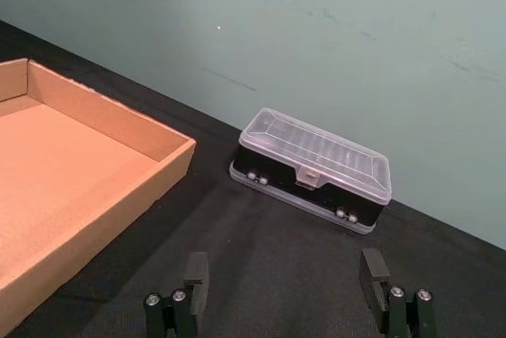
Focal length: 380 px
approx. length of the box seen at (310, 168): 15 cm.
the box seen at (310, 168) distance from lens: 35 cm.
